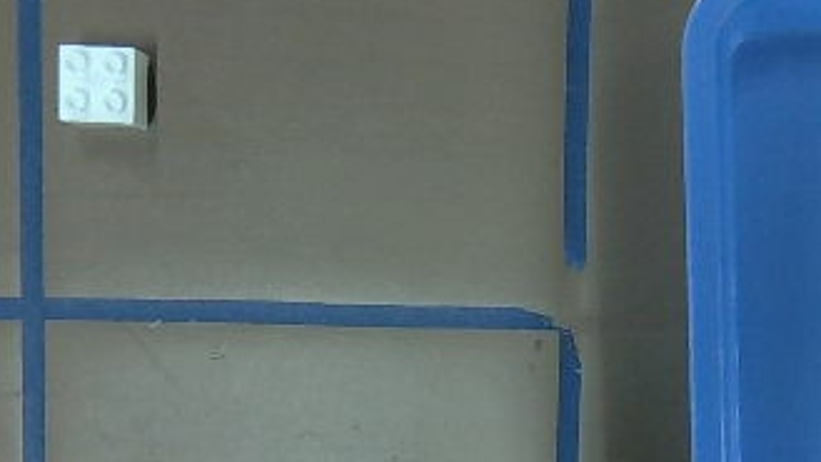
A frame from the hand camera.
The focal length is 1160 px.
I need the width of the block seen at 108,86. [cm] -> 3.6 centimetres, roughly.
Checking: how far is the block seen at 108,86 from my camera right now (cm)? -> Around 49.6 centimetres.
